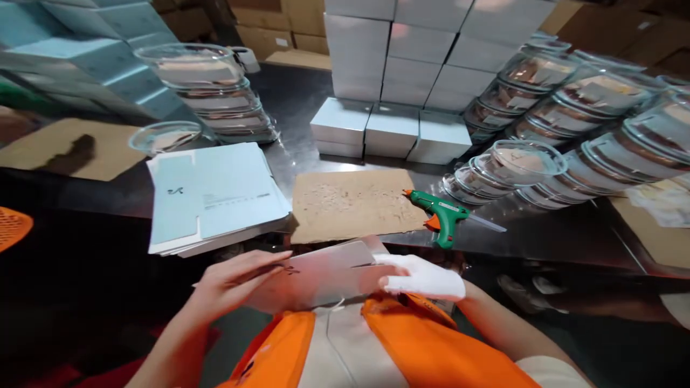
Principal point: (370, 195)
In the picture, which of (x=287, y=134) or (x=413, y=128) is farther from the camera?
(x=287, y=134)

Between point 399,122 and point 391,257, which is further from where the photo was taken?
point 399,122

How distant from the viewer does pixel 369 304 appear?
0.373m

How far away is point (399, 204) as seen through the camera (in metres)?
0.458

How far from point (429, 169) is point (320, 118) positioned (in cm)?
40.9

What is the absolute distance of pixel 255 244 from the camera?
103.3 centimetres

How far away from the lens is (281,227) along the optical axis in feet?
1.301

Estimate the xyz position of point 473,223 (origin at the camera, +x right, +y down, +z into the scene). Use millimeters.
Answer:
(255, 91, 424)

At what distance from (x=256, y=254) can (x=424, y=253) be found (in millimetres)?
474

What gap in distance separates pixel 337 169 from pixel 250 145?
233 mm

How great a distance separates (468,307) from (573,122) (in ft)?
1.834

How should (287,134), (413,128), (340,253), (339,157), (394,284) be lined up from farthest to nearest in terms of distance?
(287,134) > (339,157) > (413,128) > (340,253) > (394,284)

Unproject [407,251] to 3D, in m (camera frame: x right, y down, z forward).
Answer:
(0.158, 0.311, 0.724)

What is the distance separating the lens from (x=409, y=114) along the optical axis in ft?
1.606

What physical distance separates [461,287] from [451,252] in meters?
0.292

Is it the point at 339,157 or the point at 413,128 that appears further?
the point at 339,157

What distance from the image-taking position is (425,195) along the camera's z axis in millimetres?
446

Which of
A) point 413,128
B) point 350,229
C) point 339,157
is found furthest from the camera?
point 339,157

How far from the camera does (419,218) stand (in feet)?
1.446

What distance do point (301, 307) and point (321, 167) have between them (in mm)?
456

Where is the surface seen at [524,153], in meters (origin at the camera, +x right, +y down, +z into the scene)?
(0.317, -0.115, 0.351)

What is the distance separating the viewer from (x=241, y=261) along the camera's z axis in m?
0.234

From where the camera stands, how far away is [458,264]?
1.664 feet
